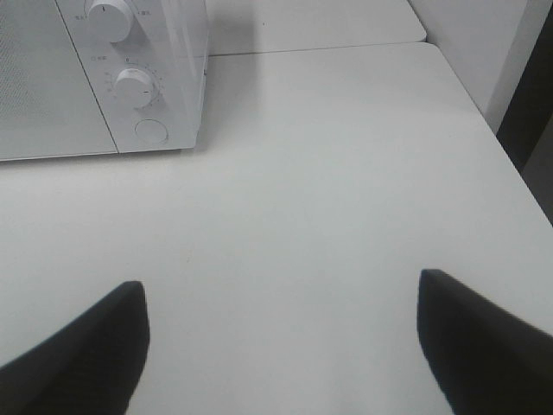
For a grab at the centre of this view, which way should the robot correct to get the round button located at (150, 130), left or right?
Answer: Left.
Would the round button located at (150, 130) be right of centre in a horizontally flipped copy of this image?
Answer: Yes.
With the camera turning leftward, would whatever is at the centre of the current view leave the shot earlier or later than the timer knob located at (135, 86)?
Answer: Earlier.
